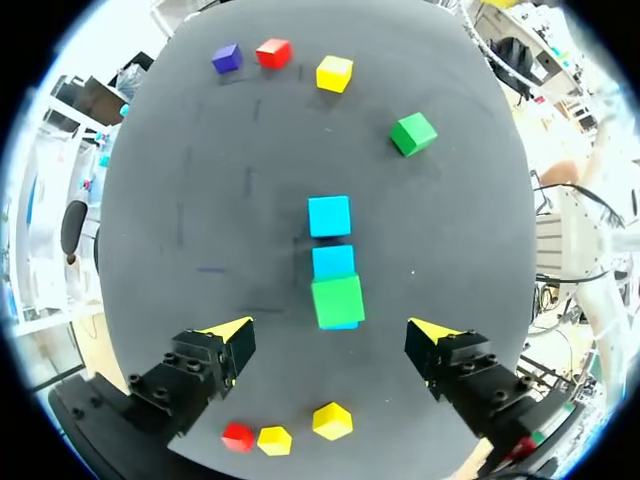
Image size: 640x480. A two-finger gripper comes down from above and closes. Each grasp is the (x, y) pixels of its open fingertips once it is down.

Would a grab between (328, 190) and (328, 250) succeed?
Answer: Yes

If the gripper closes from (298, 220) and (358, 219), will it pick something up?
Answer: Yes

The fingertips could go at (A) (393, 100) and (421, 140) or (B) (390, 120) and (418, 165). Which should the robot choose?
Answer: B

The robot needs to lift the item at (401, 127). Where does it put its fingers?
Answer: [[394, 116], [428, 162]]

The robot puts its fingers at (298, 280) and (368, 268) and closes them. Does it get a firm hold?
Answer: Yes

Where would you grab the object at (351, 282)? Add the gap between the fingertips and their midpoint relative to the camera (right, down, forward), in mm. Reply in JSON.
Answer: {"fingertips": [[302, 299], [369, 288]], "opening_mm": 53, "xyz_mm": [5, 38, 159]}

